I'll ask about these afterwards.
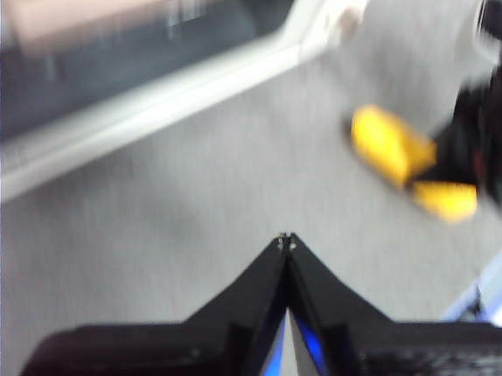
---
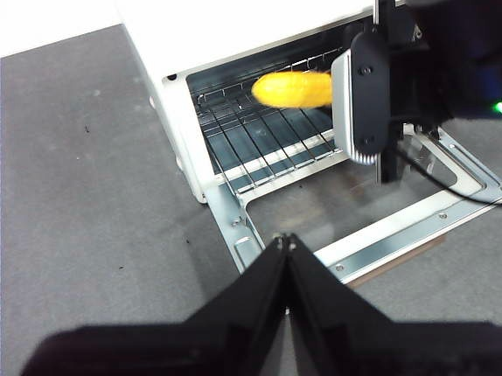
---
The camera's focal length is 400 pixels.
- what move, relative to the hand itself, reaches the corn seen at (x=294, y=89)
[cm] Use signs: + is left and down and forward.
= (-0.6, -1.6, +22.6)
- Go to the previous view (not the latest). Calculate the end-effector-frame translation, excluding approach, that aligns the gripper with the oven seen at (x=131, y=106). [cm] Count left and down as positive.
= (+10.9, -1.3)
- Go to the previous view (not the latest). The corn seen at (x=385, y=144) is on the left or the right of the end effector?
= right
